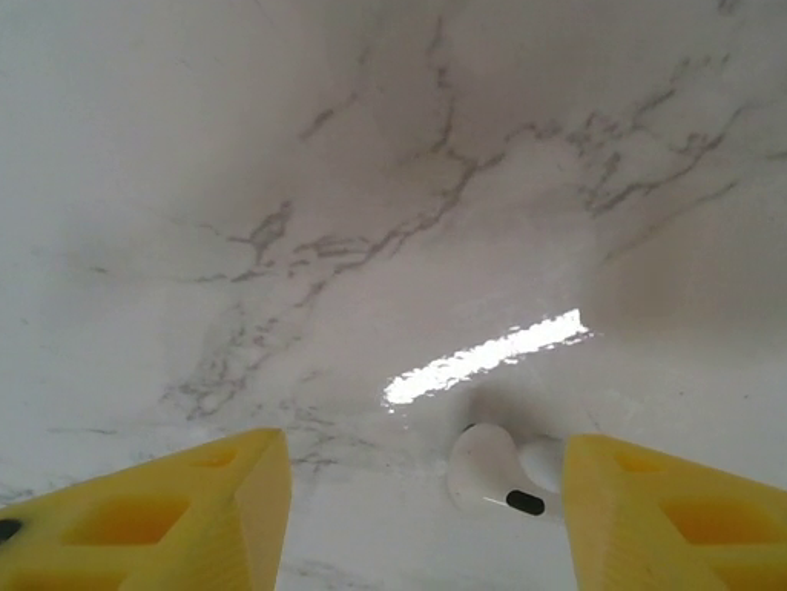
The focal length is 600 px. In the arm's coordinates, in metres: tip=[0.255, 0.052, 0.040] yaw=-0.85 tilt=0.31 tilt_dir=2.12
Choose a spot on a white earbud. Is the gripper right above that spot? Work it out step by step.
White earbud: pixel (503, 473)
Spot straight below the gripper: (474, 349)
Error right in the picture ~ 0.009 m
Error up in the picture ~ -0.021 m
Picture right, in the arm's axes = (cos(yaw), sin(yaw)) = (cos(-0.85), sin(-0.85)) = (0.660, -0.751)
Picture up, in the arm's axes = (-sin(yaw), cos(yaw)) = (0.751, 0.660)
Move = error right * picture right + error up * picture up = 0.009 * (0.660, -0.751) + (-0.021) * (0.751, 0.660) = (-0.010, -0.021) m
New position = tip + move = (0.255, 0.052) + (-0.010, -0.021) = (0.245, 0.031) m
Distance to move = sqrt((-0.010)**2 + (-0.021)**2) = 0.023 m
Lined up (within 0.02 m)? 0.023 >= 0.02, so no
